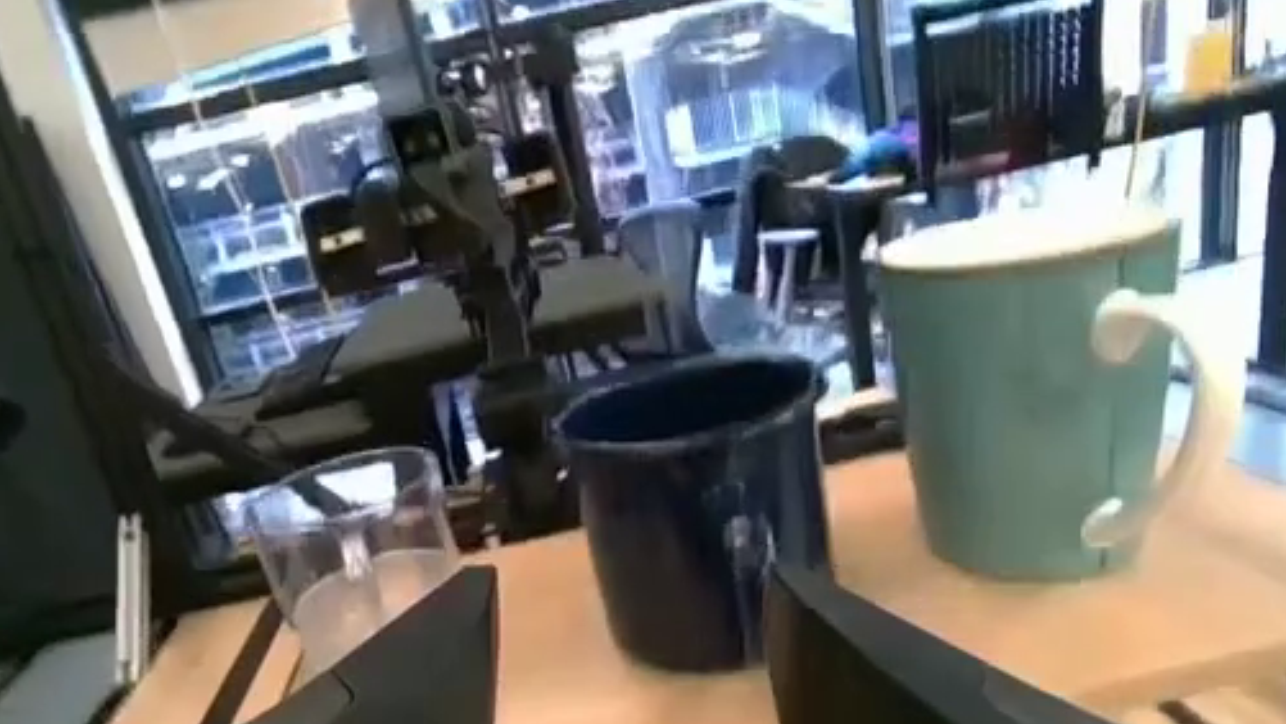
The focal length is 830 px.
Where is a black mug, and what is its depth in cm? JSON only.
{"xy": [691, 455], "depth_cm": 25.6}
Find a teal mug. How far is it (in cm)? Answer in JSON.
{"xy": [1035, 311], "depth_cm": 25.7}
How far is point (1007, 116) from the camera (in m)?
2.267
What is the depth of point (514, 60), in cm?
132.9
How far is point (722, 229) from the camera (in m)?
3.677
